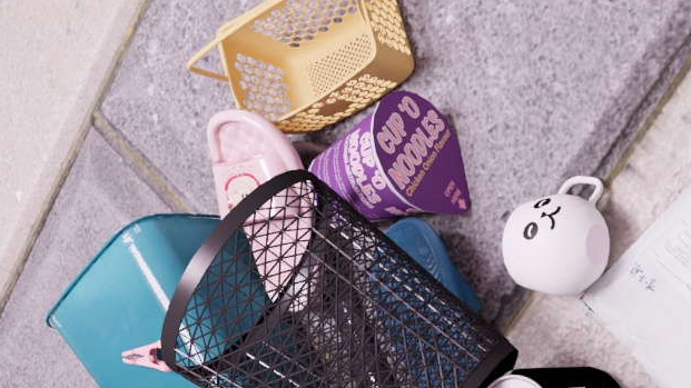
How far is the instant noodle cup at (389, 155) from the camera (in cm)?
101.5
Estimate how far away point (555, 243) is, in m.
0.873
